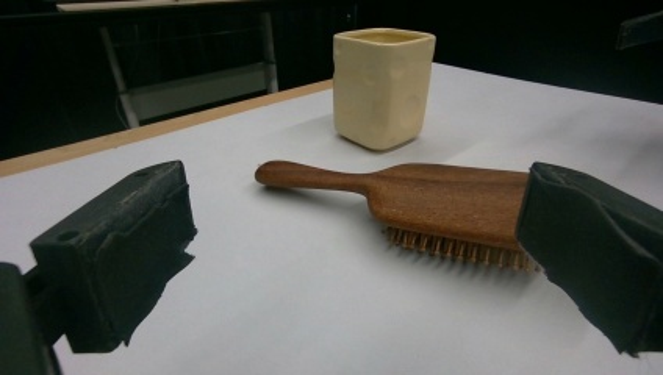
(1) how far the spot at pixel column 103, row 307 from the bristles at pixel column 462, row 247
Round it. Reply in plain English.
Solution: My estimate is 20 centimetres.
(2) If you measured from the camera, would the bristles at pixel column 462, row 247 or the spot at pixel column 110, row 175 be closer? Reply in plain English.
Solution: The bristles at pixel column 462, row 247 is closest.
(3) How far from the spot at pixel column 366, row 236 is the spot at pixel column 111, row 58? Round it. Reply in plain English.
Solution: ~157 centimetres
